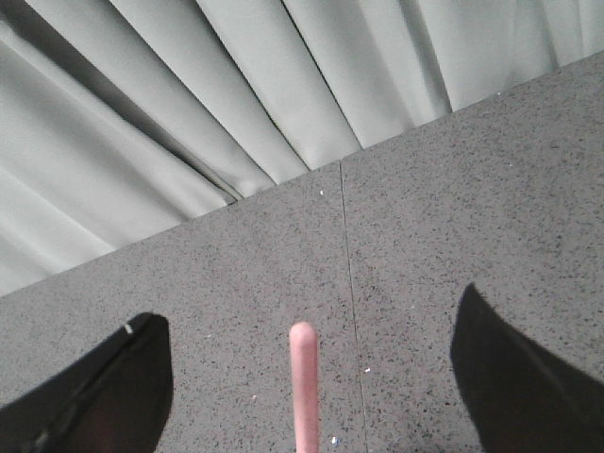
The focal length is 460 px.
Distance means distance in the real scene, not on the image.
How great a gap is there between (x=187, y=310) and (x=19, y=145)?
27.5 centimetres

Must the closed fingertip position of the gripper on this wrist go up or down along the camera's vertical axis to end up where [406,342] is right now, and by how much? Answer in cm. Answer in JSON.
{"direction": "down", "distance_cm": 6.6}

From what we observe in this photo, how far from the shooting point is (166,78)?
0.491 meters

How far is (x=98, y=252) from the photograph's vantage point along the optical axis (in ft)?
2.246

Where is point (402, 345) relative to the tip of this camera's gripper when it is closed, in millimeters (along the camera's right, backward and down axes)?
(77, -244, 69)

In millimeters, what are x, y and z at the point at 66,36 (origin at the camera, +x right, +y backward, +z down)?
(-220, -445, -170)

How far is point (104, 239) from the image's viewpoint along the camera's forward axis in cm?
66.3

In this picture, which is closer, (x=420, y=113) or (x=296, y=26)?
(x=296, y=26)

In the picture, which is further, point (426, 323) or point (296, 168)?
point (296, 168)

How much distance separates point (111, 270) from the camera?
0.644m

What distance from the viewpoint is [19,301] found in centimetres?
71.0

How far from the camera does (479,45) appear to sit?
47.4 centimetres

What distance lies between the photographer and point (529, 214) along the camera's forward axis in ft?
1.268

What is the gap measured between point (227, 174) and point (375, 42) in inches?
9.05

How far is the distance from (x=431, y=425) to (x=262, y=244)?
0.891ft

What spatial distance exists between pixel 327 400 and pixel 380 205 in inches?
8.02

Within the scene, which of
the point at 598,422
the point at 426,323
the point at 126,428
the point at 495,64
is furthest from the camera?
the point at 495,64

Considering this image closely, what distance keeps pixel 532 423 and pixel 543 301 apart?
28.8 centimetres

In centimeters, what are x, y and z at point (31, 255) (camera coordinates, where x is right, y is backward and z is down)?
(-39.5, -69.3, 5.9)

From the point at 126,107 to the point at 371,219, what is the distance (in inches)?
11.37

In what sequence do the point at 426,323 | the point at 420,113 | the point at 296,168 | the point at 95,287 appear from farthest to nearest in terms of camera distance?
1. the point at 95,287
2. the point at 296,168
3. the point at 420,113
4. the point at 426,323

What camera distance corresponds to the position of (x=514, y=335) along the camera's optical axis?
0.094m

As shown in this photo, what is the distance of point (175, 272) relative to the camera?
57.0 cm

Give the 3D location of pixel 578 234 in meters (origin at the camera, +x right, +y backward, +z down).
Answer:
(0.212, -0.354, 0.014)

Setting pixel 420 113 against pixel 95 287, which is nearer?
pixel 420 113

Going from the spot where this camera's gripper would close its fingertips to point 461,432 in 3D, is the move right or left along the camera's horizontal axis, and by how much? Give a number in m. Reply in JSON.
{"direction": "right", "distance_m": 0.101}

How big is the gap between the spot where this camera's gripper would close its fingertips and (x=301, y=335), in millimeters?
24
